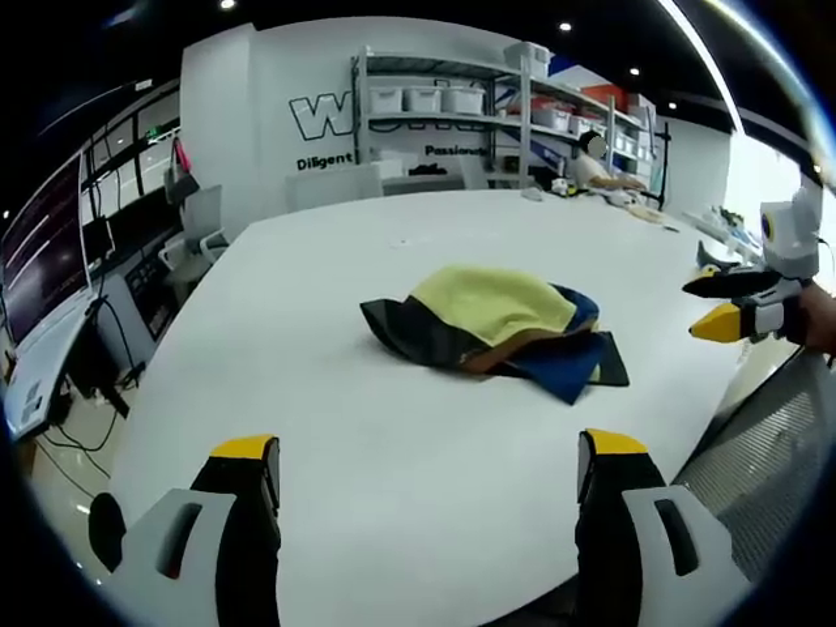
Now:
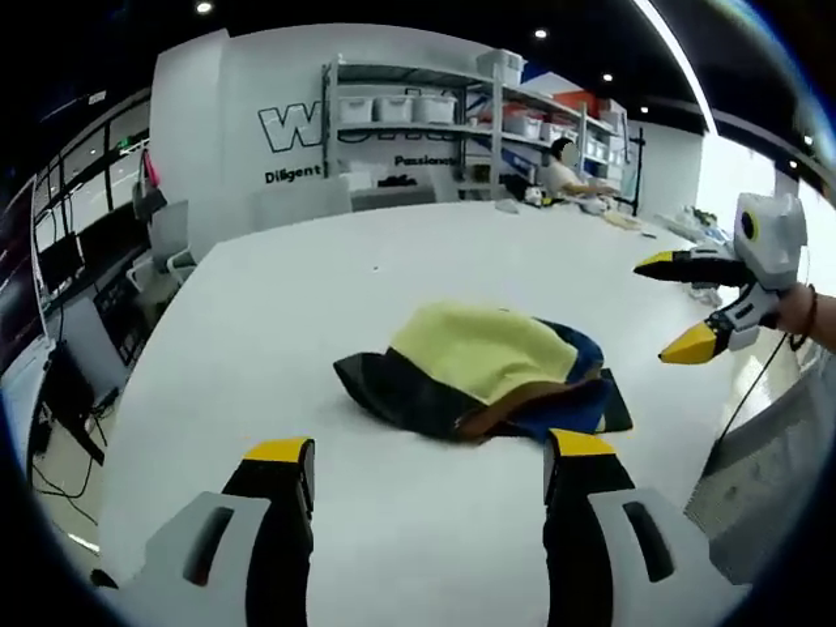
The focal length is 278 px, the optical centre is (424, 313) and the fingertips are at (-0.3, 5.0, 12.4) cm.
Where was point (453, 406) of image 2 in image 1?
[461, 345]
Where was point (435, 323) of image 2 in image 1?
[451, 277]
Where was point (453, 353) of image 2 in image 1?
[465, 303]
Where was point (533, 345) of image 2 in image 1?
[535, 300]
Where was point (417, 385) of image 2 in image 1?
[431, 328]
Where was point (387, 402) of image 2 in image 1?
[404, 340]
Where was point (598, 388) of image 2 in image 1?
[593, 340]
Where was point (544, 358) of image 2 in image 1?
[544, 311]
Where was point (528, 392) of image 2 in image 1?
[527, 337]
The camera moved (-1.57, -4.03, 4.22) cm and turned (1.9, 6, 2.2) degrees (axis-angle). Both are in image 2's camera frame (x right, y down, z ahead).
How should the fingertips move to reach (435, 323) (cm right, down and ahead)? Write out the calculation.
In image 1: (451, 277)
Lens distortion: small
Corrected for the turn = (451, 277) rotated by (-1.9, -6, -2.2) degrees = (421, 286)
Shift in y = 286 - 323 = -37 px
Pixels from centre = 286 - 313 = -27 px
Depth = (focal length · move down - pixels from centre · move ahead) / shift = (278 · (-4.03) - (-27) · 4.22) / (-37) = (-1120.34 - (-113.94)) / (-37) = -1006.4 / (-37) = 27.2 cm
Right of the camera = (x - centre x) · depth / focal length = (435 - 424) · 27.2 / 278 = 1.1 cm
Down from the camera = (y - centre y) · depth / focal length = (323 - 313) · 27.2 / 278 = 1.0 cm
Offset = (right, down, depth) - fingertips = (1.1, 1.0, 27.2) - (-0.3, 5.0, 12.4) = (1.4, -4.0, 14.8) cm
If I closed now, would that point be between the fingertips? no
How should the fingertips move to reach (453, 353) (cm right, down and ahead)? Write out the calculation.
In image 1: (465, 303)
Lens distortion: small
Corrected for the turn = (465, 303) rotated by (-1.9, -6, -2.2) degrees = (435, 311)
Shift in y = 311 - 353 = -42 px
Pixels from centre = 311 - 313 = -2 px
Depth = (focal length · move down - pixels from centre · move ahead) / shift = (278 · (-4.03) - (-2) · 4.22) / (-42) = (-1120.34 - (-8.44)) / (-42) = -1111.9 / (-42) = 26.5 cm
Right of the camera = (x - centre x) · depth / focal length = (453 - 424) · 26.5 / 278 = 2.8 cm
Down from the camera = (y - centre y) · depth / focal length = (353 - 313) · 26.5 / 278 = 3.8 cm
Offset = (right, down, depth) - fingertips = (2.8, 3.8, 26.5) - (-0.3, 5.0, 12.4) = (3.1, -1.2, 14.1) cm
If I closed now, would that point be between the fingertips? no
